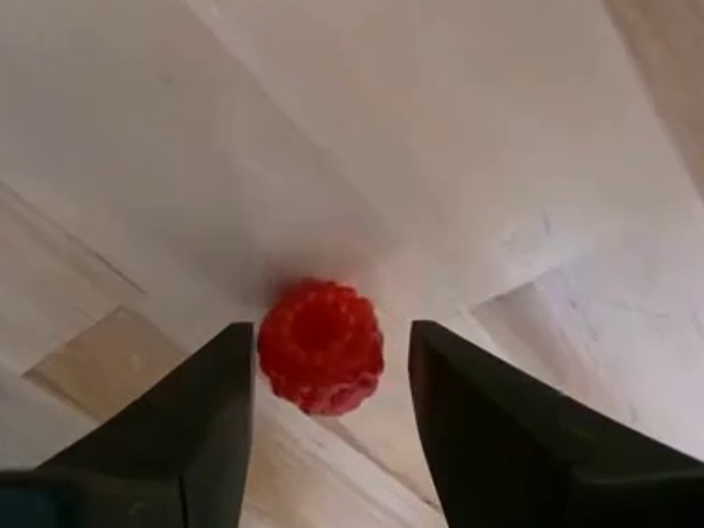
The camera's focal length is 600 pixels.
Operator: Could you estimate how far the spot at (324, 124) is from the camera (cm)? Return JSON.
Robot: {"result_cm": 9.2}
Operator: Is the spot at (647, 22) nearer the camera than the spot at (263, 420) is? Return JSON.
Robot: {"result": true}
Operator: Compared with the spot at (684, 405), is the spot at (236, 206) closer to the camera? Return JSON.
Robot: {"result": true}
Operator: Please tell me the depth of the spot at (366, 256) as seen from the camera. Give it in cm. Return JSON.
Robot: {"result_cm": 11.0}
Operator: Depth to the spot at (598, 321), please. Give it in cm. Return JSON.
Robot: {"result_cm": 12.3}
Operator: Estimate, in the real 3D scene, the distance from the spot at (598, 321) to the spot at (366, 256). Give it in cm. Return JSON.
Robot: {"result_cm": 4.9}
